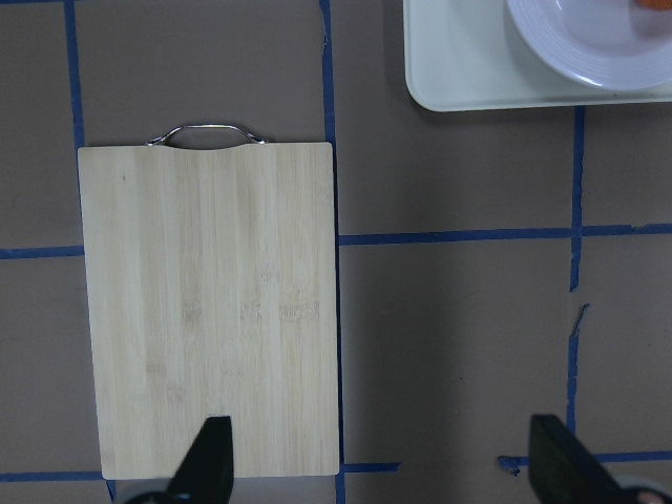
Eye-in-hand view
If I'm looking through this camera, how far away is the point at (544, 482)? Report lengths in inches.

5.3 inches

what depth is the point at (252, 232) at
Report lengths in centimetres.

46.2 centimetres

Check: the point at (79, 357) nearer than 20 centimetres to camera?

no

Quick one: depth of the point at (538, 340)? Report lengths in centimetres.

49.0 centimetres

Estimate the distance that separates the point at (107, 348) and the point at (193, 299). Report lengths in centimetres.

9.8 centimetres

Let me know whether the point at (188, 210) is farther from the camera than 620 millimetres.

no

